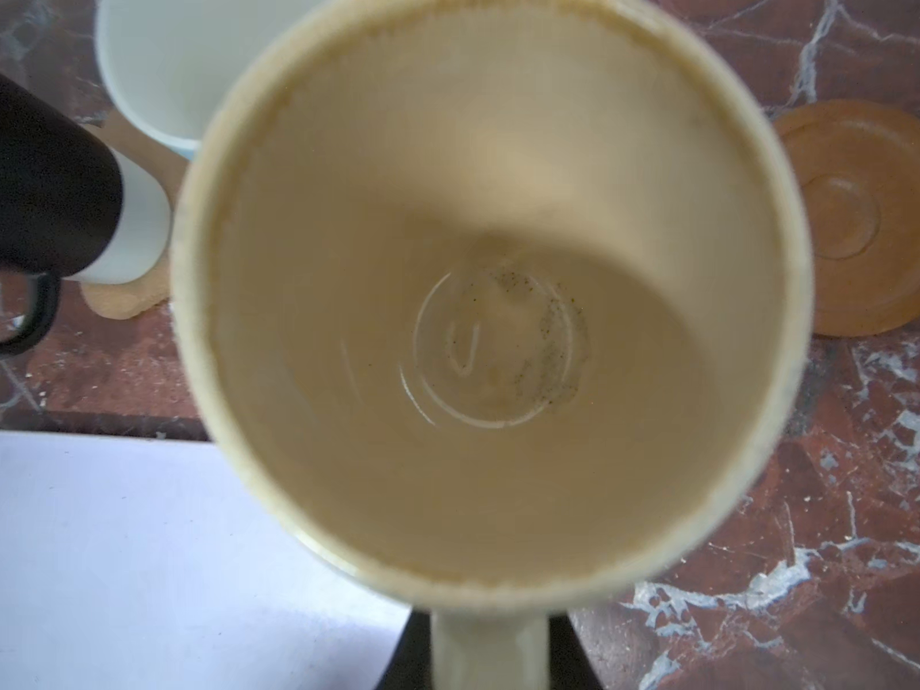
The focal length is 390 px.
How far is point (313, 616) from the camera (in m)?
0.21
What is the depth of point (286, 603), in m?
0.21
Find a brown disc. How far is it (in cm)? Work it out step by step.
Location: (878, 171)
Opposite edges: (861, 101), (904, 324)
Apparent size = √((904 - 861)² + (324 - 101)²) = 227 px
True size ≈ 10.3 cm
Depth = focal length · true size / apparent size = 390 · 10.3 / 227 = 17.7 cm
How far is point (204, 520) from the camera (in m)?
0.22
